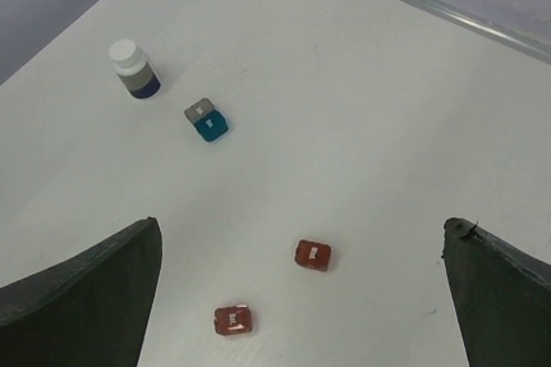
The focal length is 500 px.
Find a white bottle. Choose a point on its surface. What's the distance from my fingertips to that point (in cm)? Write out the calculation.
Where the fingertips would meet: at (301, 228), depth ≈ 14.9 cm
White bottle: at (131, 62), depth ≈ 68.1 cm
Ahead = object depth − fingertip depth = 68.1 − 14.9 = 53.2 cm
Right of the fingertips ≈ -24.0 cm
Down from the fingertips ≈ -16.7 cm
Distance = √(ahead² + right² + down²) = √(53.2² + (-24.0)² + (-16.7)²) = 60.7 cm
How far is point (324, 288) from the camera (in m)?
0.58
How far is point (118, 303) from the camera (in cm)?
11.4
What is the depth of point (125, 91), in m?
0.76
